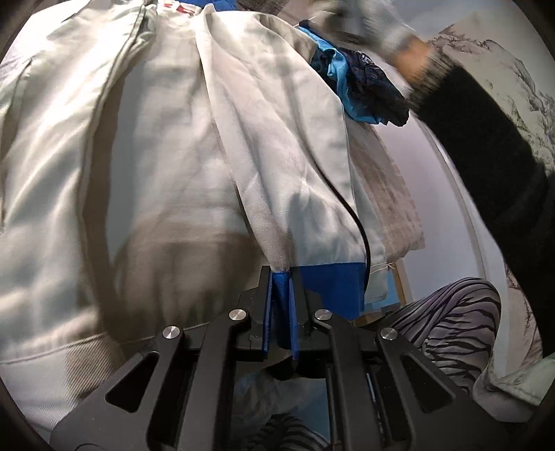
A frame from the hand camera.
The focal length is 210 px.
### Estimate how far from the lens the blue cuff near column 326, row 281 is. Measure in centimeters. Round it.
13 cm or so.

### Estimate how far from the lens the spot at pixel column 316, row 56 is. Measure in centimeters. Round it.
36 cm or so.

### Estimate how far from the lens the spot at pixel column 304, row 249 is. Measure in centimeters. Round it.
13 cm or so.

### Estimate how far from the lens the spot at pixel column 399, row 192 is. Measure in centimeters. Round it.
46 cm or so.

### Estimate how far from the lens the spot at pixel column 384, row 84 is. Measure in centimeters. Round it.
35 cm or so.

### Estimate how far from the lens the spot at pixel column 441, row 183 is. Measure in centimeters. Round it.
83 cm or so.

